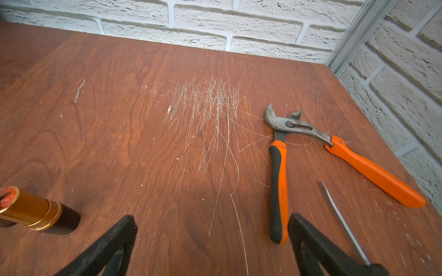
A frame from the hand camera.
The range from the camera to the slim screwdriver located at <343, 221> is 0.162m.
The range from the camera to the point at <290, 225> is 0.094m.
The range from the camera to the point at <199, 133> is 0.209m.
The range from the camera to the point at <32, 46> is 0.286m.
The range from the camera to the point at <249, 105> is 0.251m.
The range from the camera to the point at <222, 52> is 0.342m.
